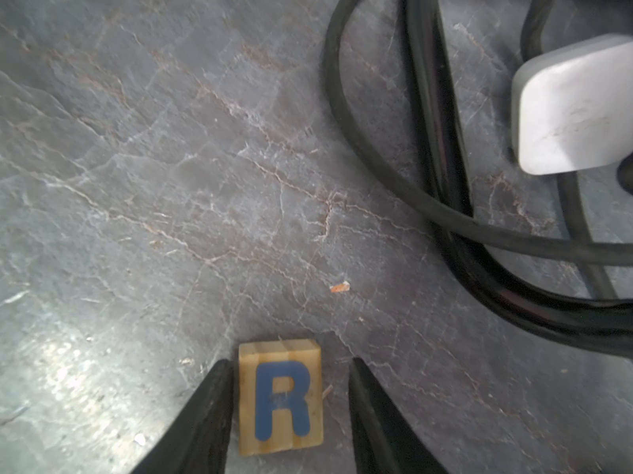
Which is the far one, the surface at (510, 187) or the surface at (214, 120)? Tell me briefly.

The farther one is the surface at (510, 187).

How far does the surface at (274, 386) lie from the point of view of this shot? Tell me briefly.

Depth: 9.3cm.

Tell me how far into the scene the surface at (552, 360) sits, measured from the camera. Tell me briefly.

The depth is 14.6cm.

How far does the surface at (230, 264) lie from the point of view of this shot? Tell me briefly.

Maybe 10.6cm.

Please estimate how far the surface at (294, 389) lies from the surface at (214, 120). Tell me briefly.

Best guess: 10.5cm.

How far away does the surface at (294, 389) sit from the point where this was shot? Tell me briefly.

Depth: 9.5cm.

